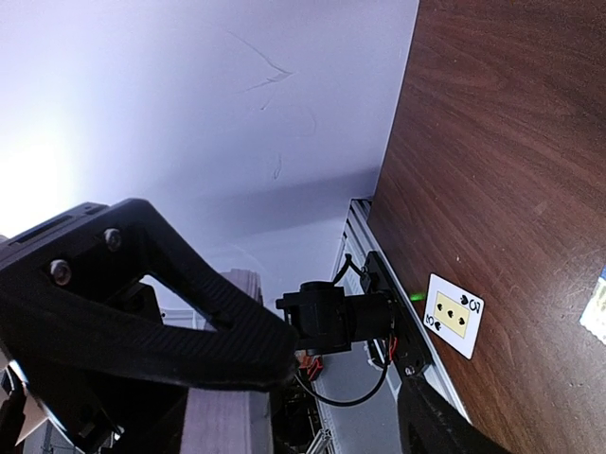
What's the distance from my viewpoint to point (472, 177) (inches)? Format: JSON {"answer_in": 10.7}
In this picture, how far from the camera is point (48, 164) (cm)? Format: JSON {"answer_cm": 41.6}
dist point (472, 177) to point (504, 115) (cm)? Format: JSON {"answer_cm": 6.8}
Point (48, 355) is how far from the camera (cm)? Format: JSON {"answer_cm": 5.5}
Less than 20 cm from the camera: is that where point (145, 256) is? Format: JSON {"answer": true}
